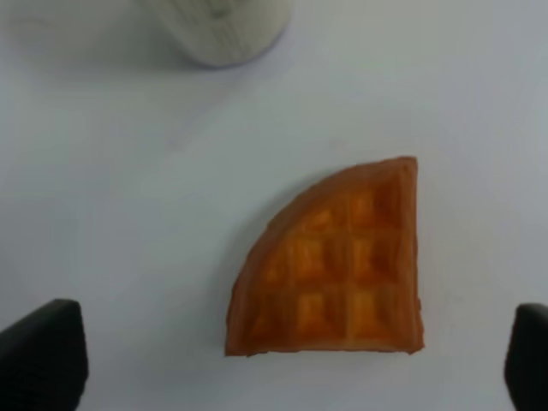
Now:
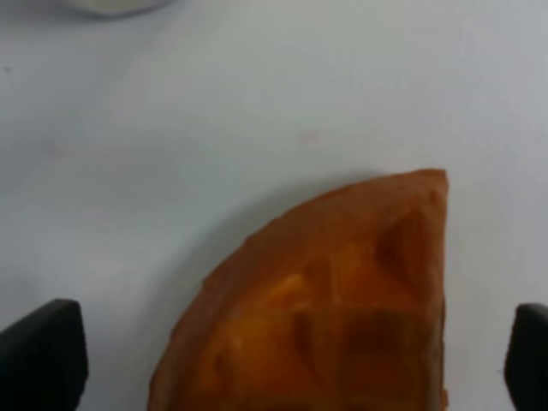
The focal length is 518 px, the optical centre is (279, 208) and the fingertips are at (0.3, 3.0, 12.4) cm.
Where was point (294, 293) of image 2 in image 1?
[324, 223]
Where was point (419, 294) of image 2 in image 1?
[397, 225]
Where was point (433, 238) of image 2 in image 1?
[405, 190]
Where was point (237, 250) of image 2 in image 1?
[290, 202]
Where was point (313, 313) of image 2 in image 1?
[335, 235]
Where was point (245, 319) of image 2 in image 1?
[296, 237]
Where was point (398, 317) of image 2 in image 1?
[386, 239]
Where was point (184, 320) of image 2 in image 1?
[255, 247]
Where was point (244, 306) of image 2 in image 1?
[296, 229]
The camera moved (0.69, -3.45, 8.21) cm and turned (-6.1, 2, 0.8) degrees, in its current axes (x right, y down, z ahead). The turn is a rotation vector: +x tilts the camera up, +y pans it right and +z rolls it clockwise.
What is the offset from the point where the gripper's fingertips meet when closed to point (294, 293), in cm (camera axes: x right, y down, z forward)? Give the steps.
In image 1: (324, 223)
Lens distortion: small
Corrected for the turn = (324, 223) rotated by (6.1, -2, -0.8) degrees = (306, 167)
Disparity in y = 167 - 293 = -126 px
Pixels from centre = 167 - 208 = -41 px
Depth = (focal length * move down - pixels from centre * move ahead) / disparity = (518 * (-3.45) - (-41) * 8.21) / (-126) = (-1787.1 - (-336.61)) / (-126) = -1450.49 / (-126) = 11.5 cm
Right of the camera = (x - centre x) * depth / focal length = (294 - 279) * 11.5 / 518 = 0.3 cm
Down from the camera = (y - centre y) * depth / focal length = (293 - 208) * 11.5 / 518 = 1.9 cm
From the fingertips = (right, down, depth) - fingertips = (0.3, 1.9, 11.5) - (0.3, 3.0, 12.4) = (0.0, -1.1, -0.9) cm
Between the fingers? maybe
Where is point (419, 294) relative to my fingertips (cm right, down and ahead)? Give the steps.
In image 1: (397, 225)
Lens distortion: small
Corrected for the turn = (397, 225) rotated by (6.1, -2, -0.8) degrees = (378, 168)
Disparity in y = 168 - 294 = -126 px
Pixels from centre = 168 - 208 = -40 px
Depth = (focal length * move down - pixels from centre * move ahead) / disparity = (518 * (-3.45) - (-40) * 8.21) / (-126) = (-1787.1 - (-328.4)) / (-126) = -1458.7 / (-126) = 11.6 cm
Right of the camera = (x - centre x) * depth / focal length = (419 - 279) * 11.6 / 518 = 3.1 cm
Down from the camera = (y - centre y) * depth / focal length = (294 - 208) * 11.6 / 518 = 1.9 cm
From the fingertips = (right, down, depth) - fingertips = (3.1, 1.9, 11.6) - (0.3, 3.0, 12.4) = (2.8, -1.1, -0.8) cm
Between the fingers? maybe
